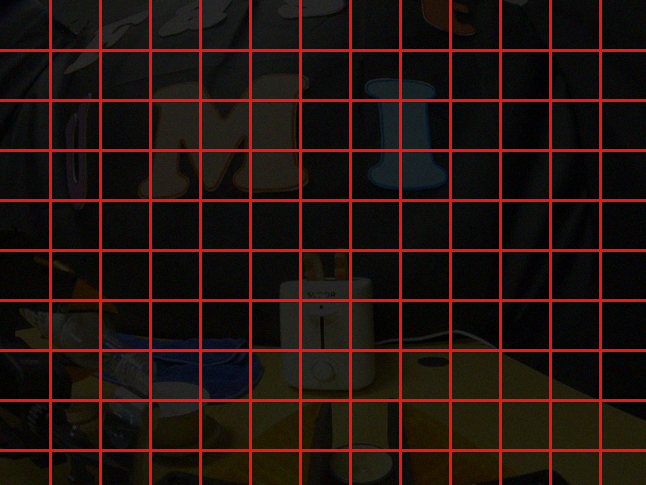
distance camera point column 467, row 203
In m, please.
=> 0.616 m
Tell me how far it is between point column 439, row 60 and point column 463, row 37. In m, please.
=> 0.170 m
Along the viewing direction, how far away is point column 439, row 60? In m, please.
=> 0.668 m
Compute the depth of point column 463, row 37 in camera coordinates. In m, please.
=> 0.676 m
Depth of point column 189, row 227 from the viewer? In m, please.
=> 0.654 m
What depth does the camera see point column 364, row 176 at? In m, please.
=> 0.648 m
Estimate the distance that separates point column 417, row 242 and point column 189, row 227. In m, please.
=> 0.491 m
